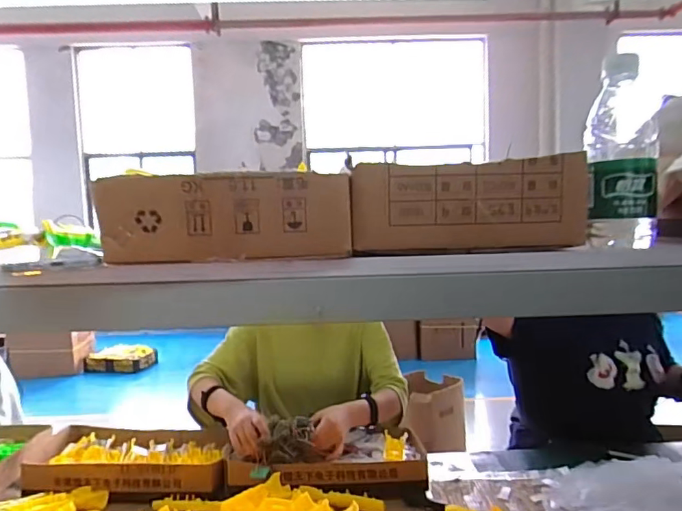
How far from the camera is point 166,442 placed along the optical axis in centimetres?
114.0

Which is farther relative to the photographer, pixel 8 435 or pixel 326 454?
pixel 8 435

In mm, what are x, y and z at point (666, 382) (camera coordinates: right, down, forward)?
(759, 296, 1169)

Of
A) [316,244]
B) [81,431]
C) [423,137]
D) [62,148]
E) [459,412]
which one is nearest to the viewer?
[316,244]

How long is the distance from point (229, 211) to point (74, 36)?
484 millimetres

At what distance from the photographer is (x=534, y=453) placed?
3.777 ft

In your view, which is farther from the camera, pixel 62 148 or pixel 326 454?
pixel 326 454

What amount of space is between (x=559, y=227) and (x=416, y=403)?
6.322 ft

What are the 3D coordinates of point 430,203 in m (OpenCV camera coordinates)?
(0.077, -0.045, 0.433)

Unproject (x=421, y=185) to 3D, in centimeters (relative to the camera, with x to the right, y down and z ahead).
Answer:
(6.9, -6.1, 43.1)

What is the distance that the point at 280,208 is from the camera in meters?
0.41

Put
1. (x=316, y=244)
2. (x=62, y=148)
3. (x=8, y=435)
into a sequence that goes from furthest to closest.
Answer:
(x=8, y=435), (x=62, y=148), (x=316, y=244)

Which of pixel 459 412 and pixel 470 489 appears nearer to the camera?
pixel 470 489

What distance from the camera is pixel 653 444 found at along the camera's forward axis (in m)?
1.19

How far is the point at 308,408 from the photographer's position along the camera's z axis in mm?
1313

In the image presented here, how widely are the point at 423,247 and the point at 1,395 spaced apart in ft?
4.77

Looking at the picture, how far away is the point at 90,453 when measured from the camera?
106.3cm

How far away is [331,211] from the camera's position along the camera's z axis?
41.6 cm

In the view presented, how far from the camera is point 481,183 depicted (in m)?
0.43

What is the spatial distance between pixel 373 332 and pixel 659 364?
0.66 metres

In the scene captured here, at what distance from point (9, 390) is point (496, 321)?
1346 mm

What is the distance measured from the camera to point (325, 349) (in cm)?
131.6

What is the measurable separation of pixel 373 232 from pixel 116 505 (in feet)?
2.96
